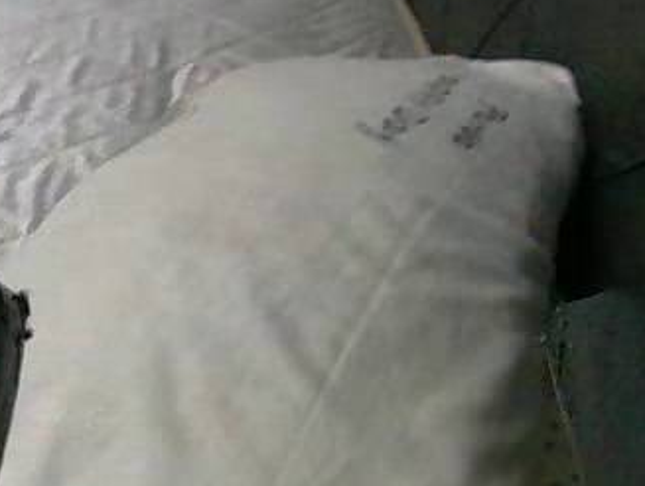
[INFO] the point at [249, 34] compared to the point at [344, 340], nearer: point at [344, 340]
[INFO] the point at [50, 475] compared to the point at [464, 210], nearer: point at [50, 475]
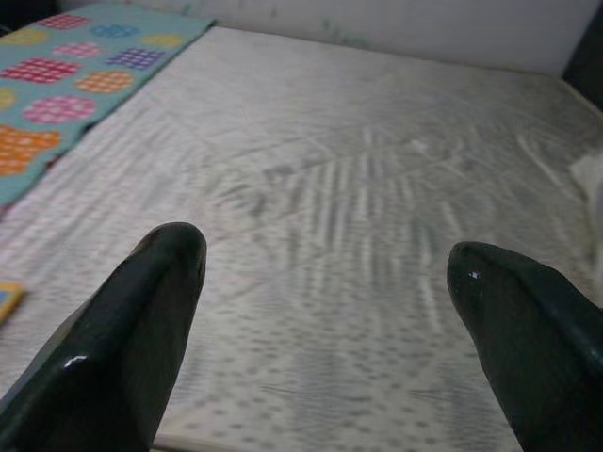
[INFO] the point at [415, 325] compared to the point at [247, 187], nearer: point at [415, 325]
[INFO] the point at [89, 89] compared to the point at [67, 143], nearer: point at [67, 143]
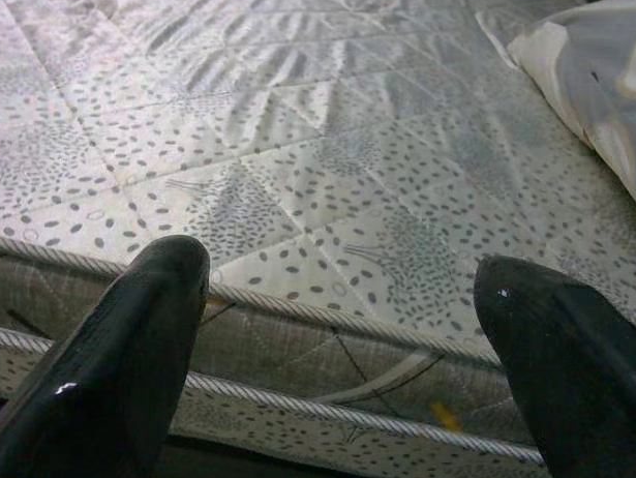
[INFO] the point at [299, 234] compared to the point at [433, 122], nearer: point at [299, 234]
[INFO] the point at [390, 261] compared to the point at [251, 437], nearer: point at [390, 261]
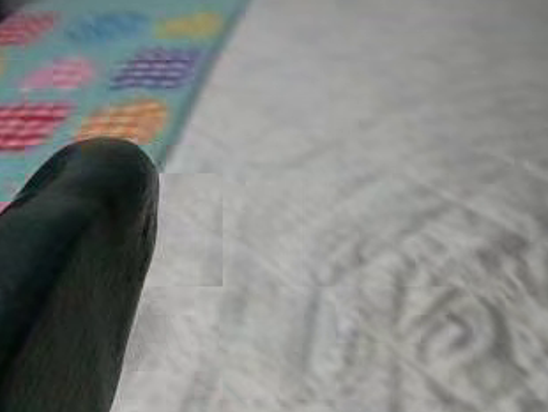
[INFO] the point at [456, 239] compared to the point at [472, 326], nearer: point at [472, 326]
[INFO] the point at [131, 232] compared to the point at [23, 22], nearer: point at [131, 232]
